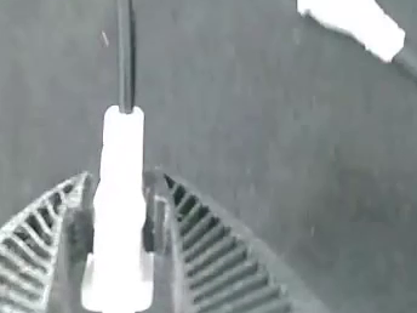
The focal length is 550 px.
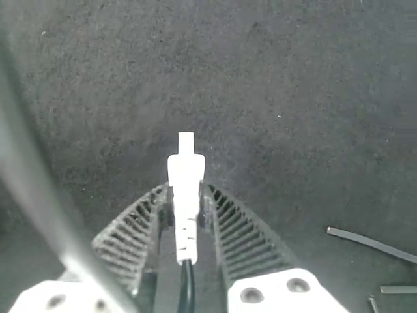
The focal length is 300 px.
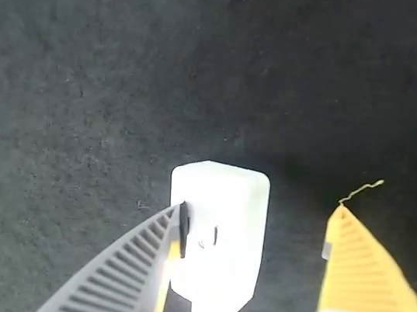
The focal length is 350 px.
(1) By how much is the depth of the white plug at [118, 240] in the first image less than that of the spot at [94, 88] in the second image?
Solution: 78 millimetres
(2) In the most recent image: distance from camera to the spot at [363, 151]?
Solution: 120 millimetres
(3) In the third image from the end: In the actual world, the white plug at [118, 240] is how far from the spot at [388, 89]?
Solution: 126 millimetres
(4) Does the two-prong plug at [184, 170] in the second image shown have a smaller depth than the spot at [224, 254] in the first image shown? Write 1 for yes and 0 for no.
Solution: 0
